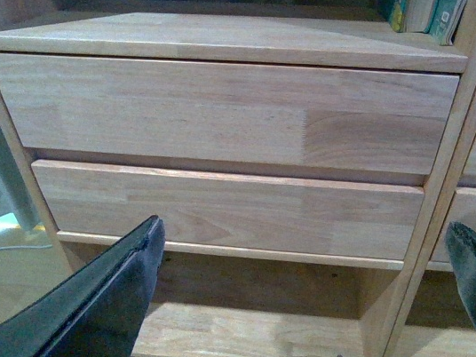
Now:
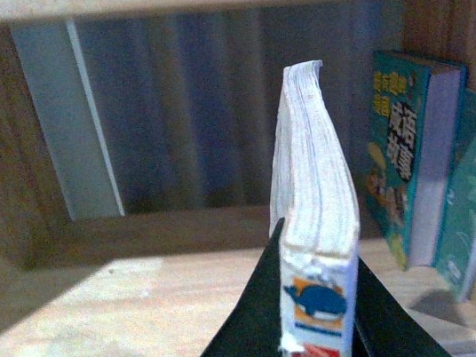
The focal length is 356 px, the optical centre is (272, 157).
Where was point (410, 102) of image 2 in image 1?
out of view
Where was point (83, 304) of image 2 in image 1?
[105, 22]
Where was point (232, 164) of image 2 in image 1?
out of view
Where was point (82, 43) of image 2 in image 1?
out of view
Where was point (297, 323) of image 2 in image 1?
moved
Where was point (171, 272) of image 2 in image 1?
[185, 18]
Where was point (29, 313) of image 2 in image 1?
[59, 21]
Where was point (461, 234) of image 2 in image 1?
out of view
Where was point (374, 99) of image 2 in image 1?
out of view
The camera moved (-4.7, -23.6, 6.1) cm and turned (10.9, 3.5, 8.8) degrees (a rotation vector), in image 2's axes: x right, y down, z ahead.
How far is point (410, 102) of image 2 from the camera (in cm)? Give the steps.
In image 1: out of view, so can't triangulate
Estimated depth ≈ 37.2 cm
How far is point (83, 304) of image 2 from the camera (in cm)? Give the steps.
In image 1: (105, 22)
Lens distortion: small
Without the rotation = (105, 22) rotated by (-10.9, -3.5, -8.8) degrees = (73, 120)
Shift in y = 120 − 304 = -184 px
Pixels from centre = 120 − 157 = -37 px
Depth = (focal length × move down − pixels from centre × move ahead) / shift = (356 × (-23.6) − (-37) × 6.1) / (-184) = (-8401.6 − (-225.7)) / (-184) = -8175.9 / (-184) = 44.4 cm
